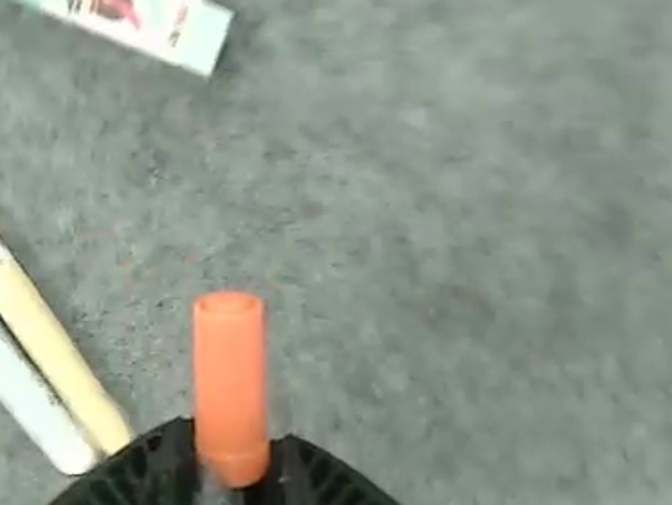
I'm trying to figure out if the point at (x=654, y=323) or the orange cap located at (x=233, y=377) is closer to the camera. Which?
the orange cap located at (x=233, y=377)

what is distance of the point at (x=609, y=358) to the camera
10.7 inches

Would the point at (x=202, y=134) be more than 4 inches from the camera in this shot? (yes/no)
yes

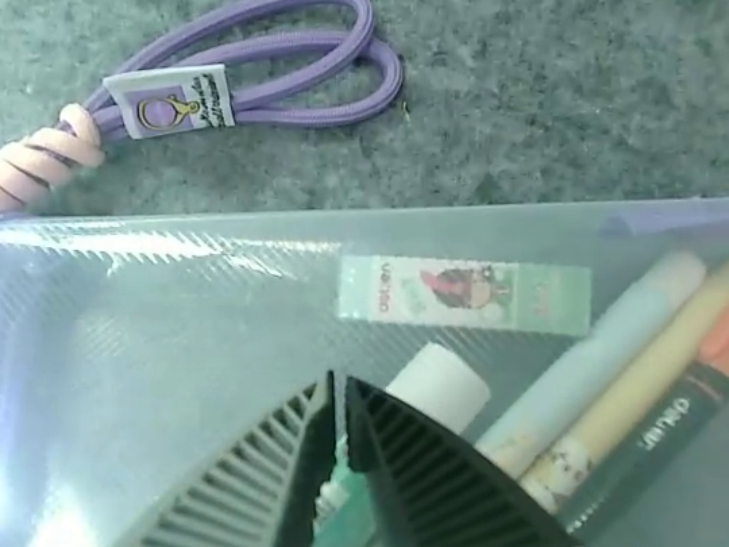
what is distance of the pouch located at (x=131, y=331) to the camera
6.3 inches

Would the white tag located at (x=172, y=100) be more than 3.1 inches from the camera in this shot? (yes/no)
yes

